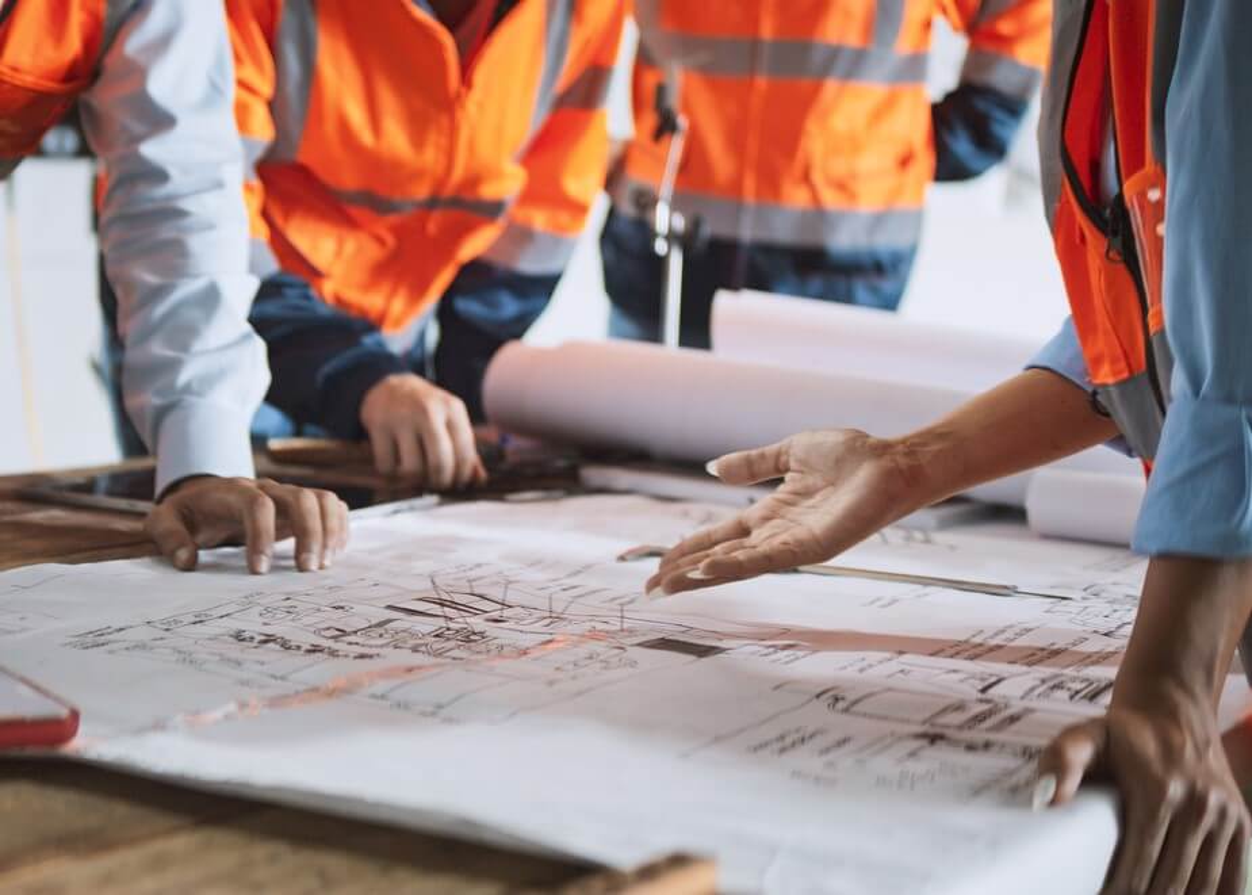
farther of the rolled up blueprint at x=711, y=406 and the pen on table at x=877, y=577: the rolled up blueprint
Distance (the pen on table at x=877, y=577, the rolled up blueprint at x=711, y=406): 29 centimetres
